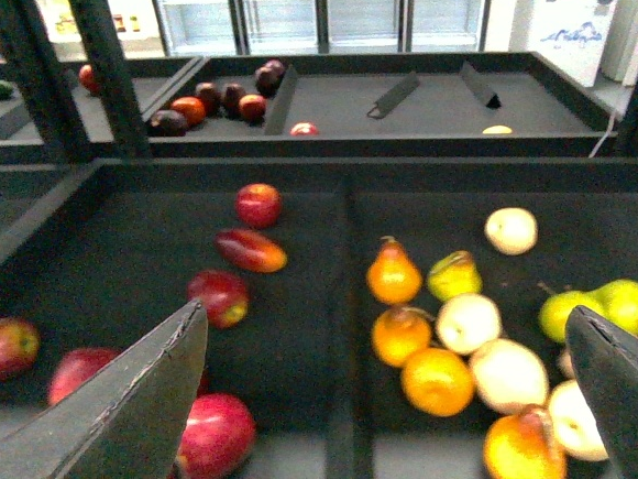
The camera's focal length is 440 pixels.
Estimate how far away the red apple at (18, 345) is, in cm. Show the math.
Actual size: about 7.3 cm
Endpoints: (18, 318), (18, 373)
Size in pixels = 373 - 318 = 55 px
Distance = focal length * actual size / size in pixels = 440 * 7.3 / 55 = 58.4 cm
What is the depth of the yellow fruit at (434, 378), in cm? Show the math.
Actual size: about 8.0 cm
Endpoints: (411, 355), (464, 408)
Size in pixels = sqrt((464 - 411)^2 + (408 - 355)^2) = 75 px
Distance = focal length * actual size / size in pixels = 440 * 8.0 / 75 = 46.9 cm
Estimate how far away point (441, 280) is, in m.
0.632
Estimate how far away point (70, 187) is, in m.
0.838
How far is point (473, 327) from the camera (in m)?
0.540
